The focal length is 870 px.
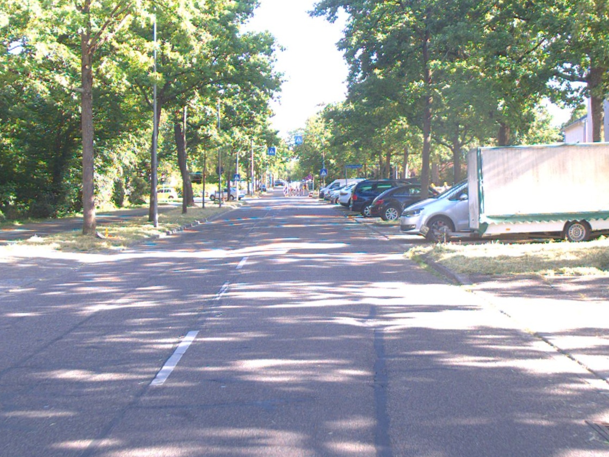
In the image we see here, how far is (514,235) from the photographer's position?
20.4 m

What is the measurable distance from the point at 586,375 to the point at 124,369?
399 centimetres

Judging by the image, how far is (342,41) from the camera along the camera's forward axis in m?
32.2

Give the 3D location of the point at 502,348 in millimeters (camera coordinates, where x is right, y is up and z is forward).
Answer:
(1929, -1111, 8474)

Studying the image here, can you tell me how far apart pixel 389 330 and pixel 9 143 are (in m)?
42.6

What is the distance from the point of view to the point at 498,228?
20073 millimetres

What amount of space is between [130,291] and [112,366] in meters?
6.28

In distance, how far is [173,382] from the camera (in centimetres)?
711

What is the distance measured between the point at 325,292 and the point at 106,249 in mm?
12767

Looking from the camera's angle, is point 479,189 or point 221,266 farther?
point 479,189

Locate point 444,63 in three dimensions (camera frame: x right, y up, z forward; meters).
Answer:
(6.42, 7.20, 39.43)

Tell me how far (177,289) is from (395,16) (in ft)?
80.9

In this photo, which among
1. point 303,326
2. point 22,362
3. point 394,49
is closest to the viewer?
point 22,362

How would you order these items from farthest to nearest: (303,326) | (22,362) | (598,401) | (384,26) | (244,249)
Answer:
(384,26), (244,249), (303,326), (22,362), (598,401)

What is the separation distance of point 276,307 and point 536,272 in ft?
16.3

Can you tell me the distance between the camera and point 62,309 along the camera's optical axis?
489 inches

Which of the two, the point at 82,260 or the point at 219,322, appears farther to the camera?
the point at 82,260

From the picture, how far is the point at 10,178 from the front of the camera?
145 feet

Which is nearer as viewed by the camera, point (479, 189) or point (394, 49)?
point (479, 189)

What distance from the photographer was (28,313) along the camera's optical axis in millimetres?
12022

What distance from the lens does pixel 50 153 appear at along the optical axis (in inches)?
1714

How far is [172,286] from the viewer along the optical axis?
14.5 m

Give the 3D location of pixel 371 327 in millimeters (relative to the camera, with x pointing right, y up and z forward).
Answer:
(742, -1045, 9708)
